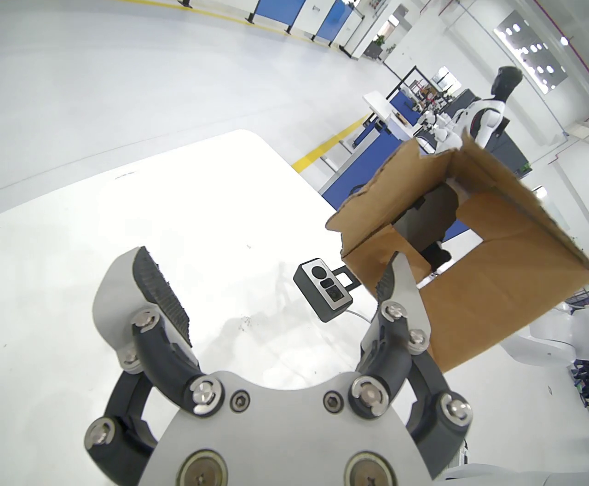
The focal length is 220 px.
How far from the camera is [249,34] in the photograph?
3112 millimetres

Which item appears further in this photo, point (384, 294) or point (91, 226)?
point (91, 226)

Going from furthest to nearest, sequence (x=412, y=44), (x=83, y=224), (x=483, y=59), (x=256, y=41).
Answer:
(x=412, y=44) → (x=483, y=59) → (x=256, y=41) → (x=83, y=224)

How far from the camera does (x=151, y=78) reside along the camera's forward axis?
59.42 inches

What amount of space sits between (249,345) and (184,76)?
88.52 inches

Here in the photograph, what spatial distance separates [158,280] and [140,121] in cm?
163.5

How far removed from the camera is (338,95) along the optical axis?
12.240 feet

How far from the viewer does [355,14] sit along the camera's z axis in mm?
4552

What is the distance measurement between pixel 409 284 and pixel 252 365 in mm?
272

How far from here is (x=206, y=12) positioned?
8.826 ft

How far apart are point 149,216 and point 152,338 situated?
1.037 ft

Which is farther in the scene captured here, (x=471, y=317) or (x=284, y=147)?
(x=284, y=147)

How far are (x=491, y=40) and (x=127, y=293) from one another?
764.6 centimetres

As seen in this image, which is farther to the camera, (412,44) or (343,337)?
(412,44)

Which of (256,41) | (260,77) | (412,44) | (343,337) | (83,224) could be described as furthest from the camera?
(412,44)

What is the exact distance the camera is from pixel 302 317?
1.272ft

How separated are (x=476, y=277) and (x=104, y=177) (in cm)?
44.9

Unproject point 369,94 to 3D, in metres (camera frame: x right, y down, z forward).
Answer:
(0.743, -1.384, 1.919)

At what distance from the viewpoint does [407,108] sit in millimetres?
2313

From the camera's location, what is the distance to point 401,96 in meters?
2.360

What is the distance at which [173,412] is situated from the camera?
0.234 metres

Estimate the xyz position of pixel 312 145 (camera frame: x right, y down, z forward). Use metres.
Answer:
(0.276, -1.108, 2.339)

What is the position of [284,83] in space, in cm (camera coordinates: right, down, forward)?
(-3.7, -212.6, 277.1)
